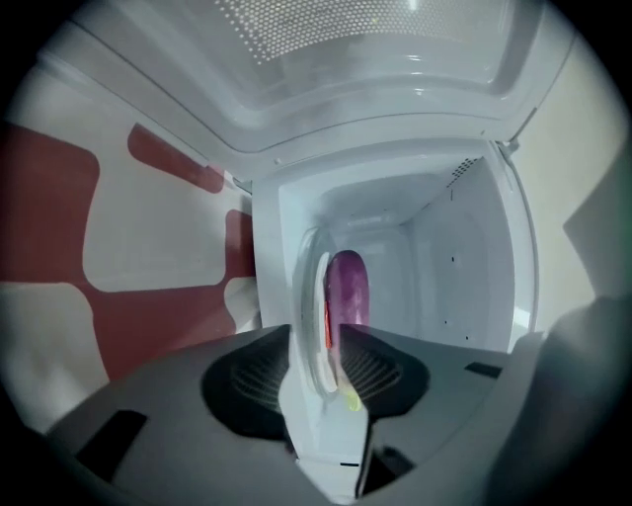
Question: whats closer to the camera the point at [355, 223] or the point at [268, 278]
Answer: point at [268, 278]

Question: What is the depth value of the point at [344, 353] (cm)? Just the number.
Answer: 9.6

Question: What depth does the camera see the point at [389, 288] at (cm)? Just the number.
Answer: 30.5

